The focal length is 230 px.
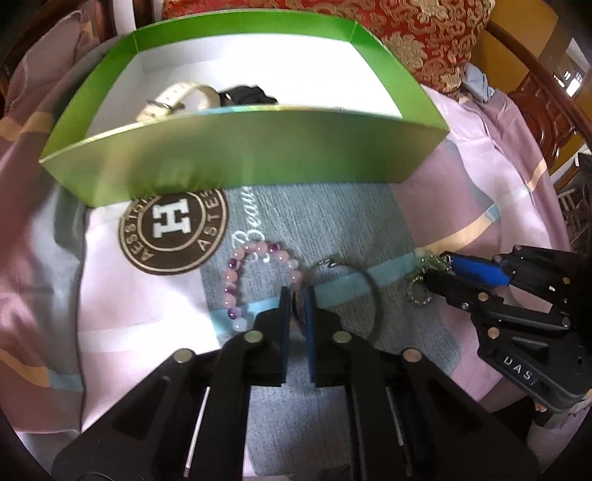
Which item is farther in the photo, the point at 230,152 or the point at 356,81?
the point at 356,81

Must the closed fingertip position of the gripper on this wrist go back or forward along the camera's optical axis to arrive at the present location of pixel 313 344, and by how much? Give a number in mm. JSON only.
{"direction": "back", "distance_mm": 51}

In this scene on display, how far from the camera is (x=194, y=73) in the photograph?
0.20 meters

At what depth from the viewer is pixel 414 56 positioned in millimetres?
207

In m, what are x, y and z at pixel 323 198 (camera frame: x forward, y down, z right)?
(0.165, -0.027, 0.020)

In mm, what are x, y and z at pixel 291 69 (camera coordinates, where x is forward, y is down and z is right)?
(216, -196, -6)

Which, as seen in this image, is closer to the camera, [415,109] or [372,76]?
[415,109]

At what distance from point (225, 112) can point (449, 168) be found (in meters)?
0.22

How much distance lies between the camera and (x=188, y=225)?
0.463ft

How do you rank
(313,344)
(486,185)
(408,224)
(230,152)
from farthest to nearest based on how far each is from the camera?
(486,185) → (408,224) → (230,152) → (313,344)

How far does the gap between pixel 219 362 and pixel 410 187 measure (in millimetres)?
193

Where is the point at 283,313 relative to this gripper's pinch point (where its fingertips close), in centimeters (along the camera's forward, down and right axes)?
(-3.4, 0.0, -0.5)

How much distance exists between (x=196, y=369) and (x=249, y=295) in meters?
0.07

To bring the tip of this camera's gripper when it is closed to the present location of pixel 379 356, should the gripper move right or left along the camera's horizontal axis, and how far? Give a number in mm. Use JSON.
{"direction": "right", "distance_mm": 29}

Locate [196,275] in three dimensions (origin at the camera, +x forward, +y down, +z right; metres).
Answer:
(0.130, 0.025, -0.062)

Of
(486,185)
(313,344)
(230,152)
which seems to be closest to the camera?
(313,344)

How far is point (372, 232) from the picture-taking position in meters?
0.16

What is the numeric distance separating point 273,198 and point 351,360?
121 mm

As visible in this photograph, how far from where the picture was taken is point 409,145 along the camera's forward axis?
132 mm

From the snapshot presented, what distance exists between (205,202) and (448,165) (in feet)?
0.78

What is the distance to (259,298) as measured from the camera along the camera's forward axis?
0.13m

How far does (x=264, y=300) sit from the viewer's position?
0.13m

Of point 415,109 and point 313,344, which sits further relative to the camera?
point 415,109

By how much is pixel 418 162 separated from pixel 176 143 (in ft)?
0.55

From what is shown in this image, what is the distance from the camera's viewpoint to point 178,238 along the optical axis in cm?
13.6

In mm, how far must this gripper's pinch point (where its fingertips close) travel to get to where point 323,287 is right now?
20

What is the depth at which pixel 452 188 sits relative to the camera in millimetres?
187
